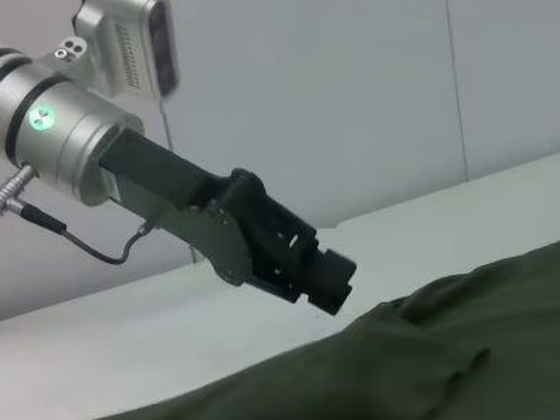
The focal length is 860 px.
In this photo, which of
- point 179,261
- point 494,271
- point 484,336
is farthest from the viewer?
point 179,261

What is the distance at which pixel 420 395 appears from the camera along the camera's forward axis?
0.508 meters

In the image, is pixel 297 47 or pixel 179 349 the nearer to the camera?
pixel 179 349

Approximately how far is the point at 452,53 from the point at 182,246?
1.385 ft

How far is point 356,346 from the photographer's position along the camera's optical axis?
22.92 inches

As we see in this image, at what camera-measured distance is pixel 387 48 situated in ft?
3.402

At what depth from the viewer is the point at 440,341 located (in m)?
0.577

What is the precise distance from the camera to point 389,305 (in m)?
0.630

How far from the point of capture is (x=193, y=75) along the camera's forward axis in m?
0.939

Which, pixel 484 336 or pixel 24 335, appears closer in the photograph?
pixel 484 336

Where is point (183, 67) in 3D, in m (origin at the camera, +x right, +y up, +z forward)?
(-0.102, 0.152, 0.934)

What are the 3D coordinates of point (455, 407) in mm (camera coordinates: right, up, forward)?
(100, -113, 484)

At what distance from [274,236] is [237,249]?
21mm

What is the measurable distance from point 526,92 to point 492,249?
421mm

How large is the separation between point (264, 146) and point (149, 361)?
371mm

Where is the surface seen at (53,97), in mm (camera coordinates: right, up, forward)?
(-121, 60, 476)

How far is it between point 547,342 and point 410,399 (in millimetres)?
109

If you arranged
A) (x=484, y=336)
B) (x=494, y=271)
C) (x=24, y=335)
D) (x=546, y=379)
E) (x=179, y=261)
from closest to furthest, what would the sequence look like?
(x=546, y=379)
(x=484, y=336)
(x=494, y=271)
(x=24, y=335)
(x=179, y=261)

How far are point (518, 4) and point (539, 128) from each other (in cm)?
16.7

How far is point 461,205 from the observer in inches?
38.52

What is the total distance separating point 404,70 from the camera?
105.1cm

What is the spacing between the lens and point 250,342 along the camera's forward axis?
67.2 centimetres
